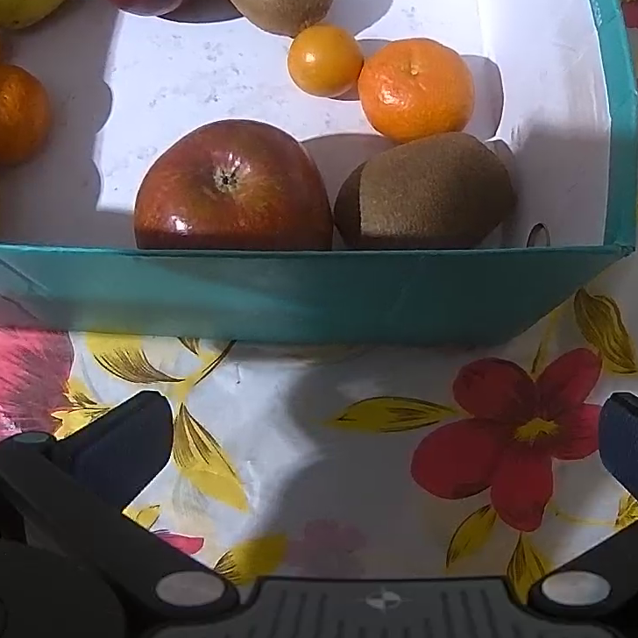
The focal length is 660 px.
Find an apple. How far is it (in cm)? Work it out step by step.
Position in the image: (240, 186)
Edge pixels: (140, 184), (323, 184)
Size in the image = 323 - 140 = 183 px
True size ≈ 6.1 cm
Distance from the camera = focal length · true size / size in the image = 660 · 6.1 / 183 = 22.0 cm
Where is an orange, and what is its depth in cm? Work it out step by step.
Position in the image: (415, 87)
Edge pixels: (360, 99), (471, 76)
Size in the image = √((471 - 360)² + (99 - 76)²) = 113 px
True size ≈ 4.5 cm
Distance from the camera = focal length · true size / size in the image = 660 · 4.5 / 113 = 26.3 cm
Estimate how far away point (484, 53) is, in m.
0.293
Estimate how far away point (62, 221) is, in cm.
24.4
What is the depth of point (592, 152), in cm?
18.6
